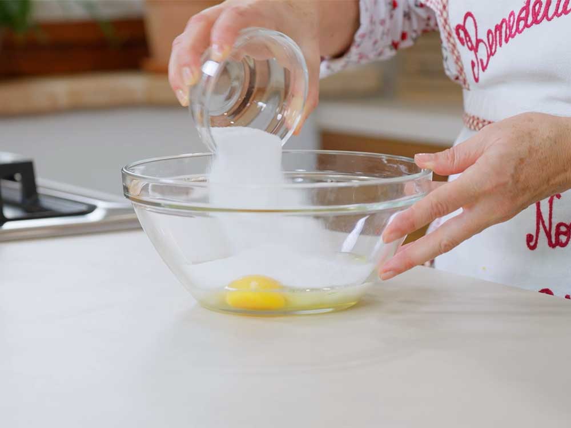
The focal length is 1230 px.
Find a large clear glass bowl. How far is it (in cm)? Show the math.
Pixel: (280, 234)
Endpoints: (147, 232), (426, 193)
Apparent size = sqrt((426 - 147)^2 + (232 - 193)^2) = 282 px
Real size ≈ 19.5 cm
Distance = focal length * real size / apparent size = 1230 * 19.5 / 282 = 85.1 cm
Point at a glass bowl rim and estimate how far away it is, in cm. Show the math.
Pixel: (288, 185)
Endpoints: (121, 172), (431, 172)
Apparent size = 431 - 121 = 310 px
Real size ≈ 21.3 cm
Distance = focal length * real size / apparent size = 1230 * 21.3 / 310 = 84.5 cm
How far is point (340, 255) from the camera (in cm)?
85.7
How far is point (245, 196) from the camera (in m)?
0.816
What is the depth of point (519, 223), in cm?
108.3
